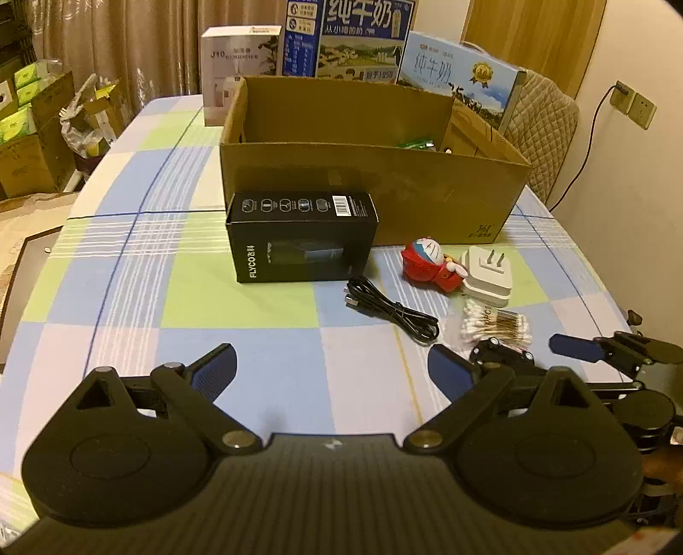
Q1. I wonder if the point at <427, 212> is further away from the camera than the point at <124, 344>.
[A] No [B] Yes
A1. [B]

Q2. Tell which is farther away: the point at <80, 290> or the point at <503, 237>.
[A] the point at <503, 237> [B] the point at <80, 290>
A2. [A]

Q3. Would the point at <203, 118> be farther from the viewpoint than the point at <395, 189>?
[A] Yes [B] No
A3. [A]

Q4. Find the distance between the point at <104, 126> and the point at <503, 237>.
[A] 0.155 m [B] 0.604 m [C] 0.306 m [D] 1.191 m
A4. [D]

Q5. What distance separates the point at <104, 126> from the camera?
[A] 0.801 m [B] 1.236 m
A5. [A]

